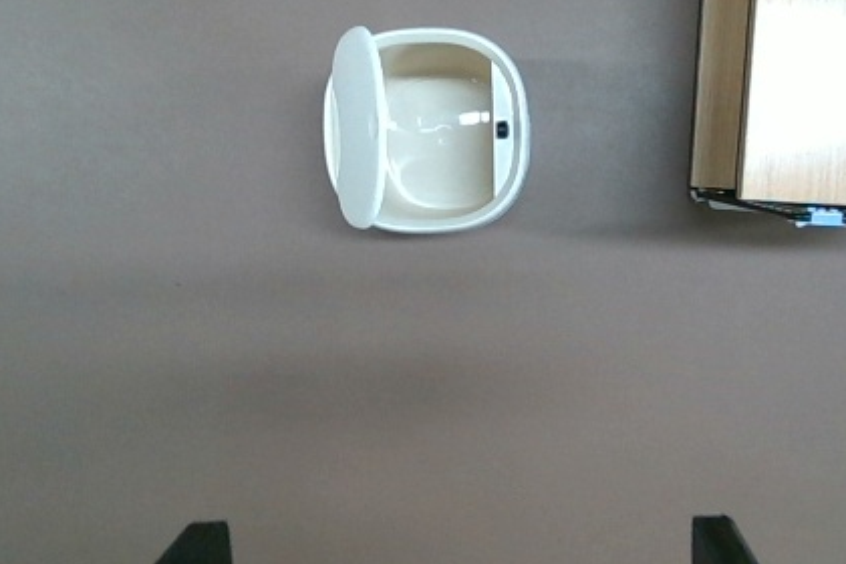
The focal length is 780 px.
Is the lid at (353, 129) inside 34 inches of the manipulator's finger tips? True or false? Answer: True.
